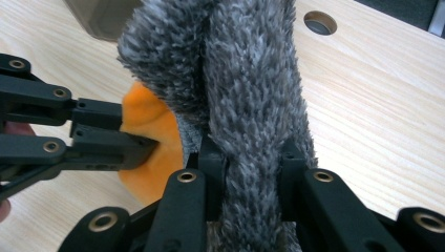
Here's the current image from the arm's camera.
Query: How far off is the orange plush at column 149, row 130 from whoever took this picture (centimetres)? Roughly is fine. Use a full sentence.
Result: In this image, the depth of the orange plush at column 149, row 130 is roughly 11 centimetres.
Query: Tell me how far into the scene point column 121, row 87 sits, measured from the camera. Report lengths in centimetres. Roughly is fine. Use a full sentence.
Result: The estimated depth of point column 121, row 87 from the camera is 25 centimetres.
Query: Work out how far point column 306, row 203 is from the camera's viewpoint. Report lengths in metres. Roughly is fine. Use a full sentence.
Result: Point column 306, row 203 sits 0.07 metres from the camera.
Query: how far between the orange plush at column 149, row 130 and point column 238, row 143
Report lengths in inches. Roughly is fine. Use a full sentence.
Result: The actual distance between the orange plush at column 149, row 130 and point column 238, row 143 is close to 2 inches.
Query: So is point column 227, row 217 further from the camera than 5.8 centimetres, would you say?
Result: yes
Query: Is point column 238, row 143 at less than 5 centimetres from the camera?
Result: no
